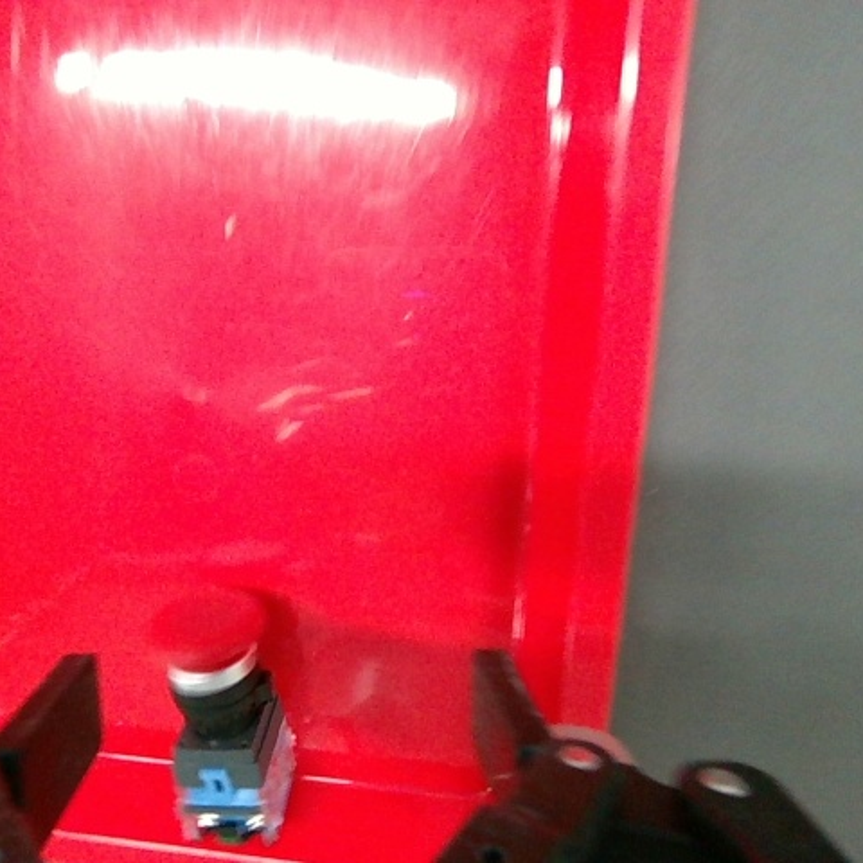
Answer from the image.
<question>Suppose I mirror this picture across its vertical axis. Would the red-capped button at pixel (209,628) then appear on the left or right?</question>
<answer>right</answer>
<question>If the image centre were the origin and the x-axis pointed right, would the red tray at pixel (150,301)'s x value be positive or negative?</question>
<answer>negative</answer>
